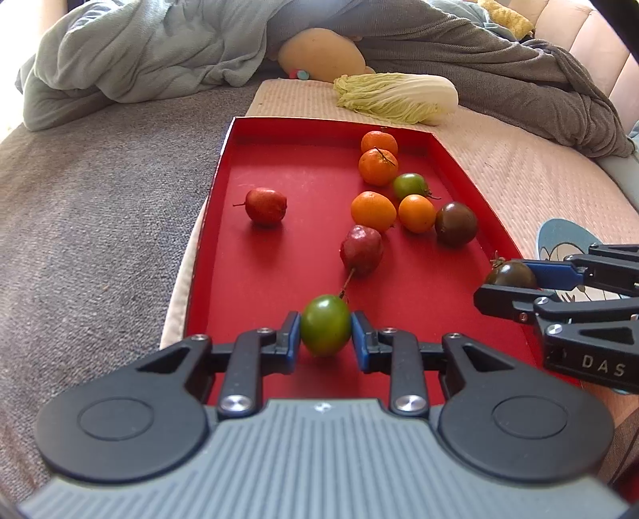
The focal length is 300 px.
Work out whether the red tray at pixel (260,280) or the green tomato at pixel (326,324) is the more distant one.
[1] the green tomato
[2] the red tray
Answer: [2] the red tray
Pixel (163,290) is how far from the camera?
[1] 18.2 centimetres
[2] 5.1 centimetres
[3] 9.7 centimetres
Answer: [1] 18.2 centimetres
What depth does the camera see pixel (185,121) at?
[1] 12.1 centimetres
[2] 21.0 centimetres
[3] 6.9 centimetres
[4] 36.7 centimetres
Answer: [4] 36.7 centimetres
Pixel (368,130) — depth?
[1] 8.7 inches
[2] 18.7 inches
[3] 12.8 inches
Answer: [3] 12.8 inches
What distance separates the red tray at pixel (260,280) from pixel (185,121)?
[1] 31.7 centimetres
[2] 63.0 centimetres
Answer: [1] 31.7 centimetres
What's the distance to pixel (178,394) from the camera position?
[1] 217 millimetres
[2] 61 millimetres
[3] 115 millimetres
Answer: [2] 61 millimetres
